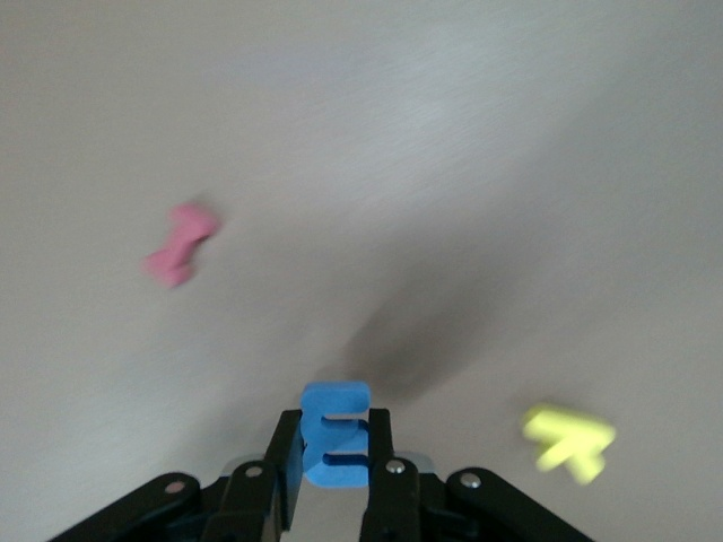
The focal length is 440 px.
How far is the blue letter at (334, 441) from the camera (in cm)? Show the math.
True size ≈ 3.7 cm
Endpoints: (334, 382), (334, 488)
Size in the image = 488 - 382 = 106 px
Depth = focal length × true size / size in the image = 440 × 3.7 / 106 = 15.4 cm
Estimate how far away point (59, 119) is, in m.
0.17
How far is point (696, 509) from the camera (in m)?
0.18
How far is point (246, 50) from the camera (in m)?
0.16
